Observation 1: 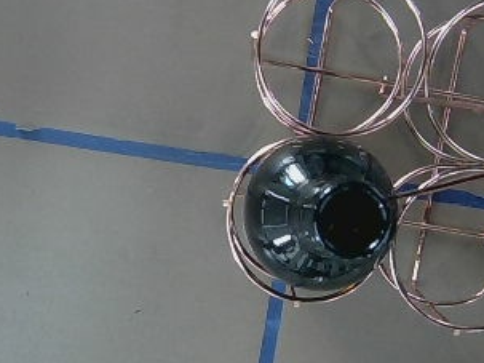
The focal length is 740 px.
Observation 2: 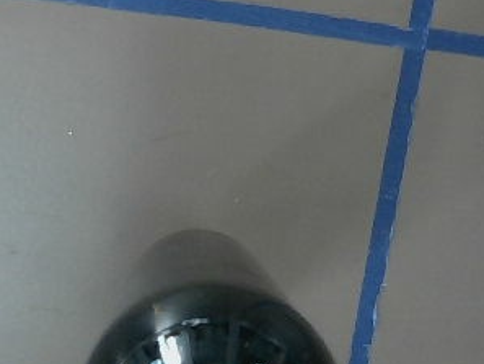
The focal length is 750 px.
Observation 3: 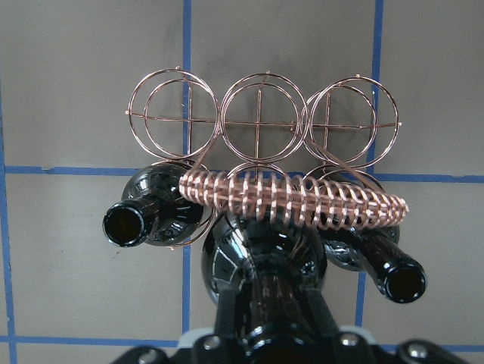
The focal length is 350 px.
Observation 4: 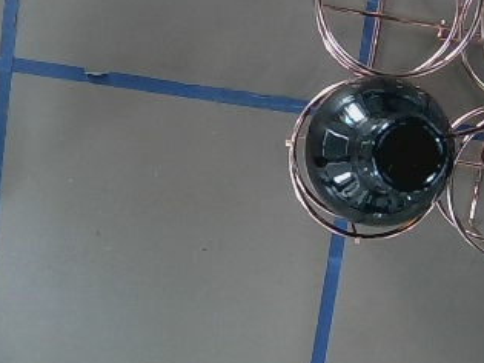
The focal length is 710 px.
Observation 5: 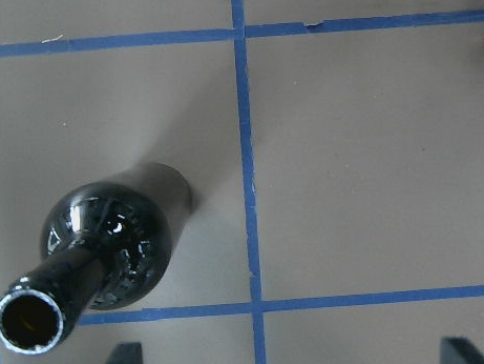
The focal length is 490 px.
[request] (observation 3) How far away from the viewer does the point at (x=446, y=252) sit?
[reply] I'd say 472 mm.
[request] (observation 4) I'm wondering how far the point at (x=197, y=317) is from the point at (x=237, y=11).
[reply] roughly 217 mm
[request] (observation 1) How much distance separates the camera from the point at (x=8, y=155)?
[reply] Somewhere near 499 mm.
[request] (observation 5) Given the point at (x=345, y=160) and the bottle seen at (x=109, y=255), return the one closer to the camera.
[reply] Looks like the bottle seen at (x=109, y=255).
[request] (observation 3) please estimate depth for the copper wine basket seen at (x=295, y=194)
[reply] 130 mm or so.
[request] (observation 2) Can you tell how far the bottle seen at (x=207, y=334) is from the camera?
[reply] That's 193 mm.
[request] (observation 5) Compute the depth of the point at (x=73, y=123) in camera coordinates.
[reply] 418 mm or so.
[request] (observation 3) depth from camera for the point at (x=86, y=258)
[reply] Around 472 mm.
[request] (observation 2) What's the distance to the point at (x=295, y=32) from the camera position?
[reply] Depth: 355 mm.
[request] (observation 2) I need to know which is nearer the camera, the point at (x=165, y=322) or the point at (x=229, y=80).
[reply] The nearer one is the point at (x=165, y=322).
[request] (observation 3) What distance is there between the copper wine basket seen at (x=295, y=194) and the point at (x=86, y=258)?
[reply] Looks like 427 mm.
